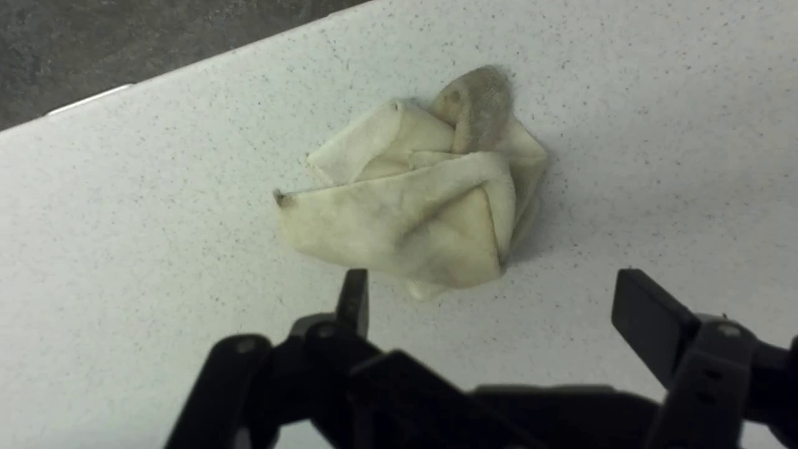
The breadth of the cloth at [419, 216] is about 19.3 centimeters.
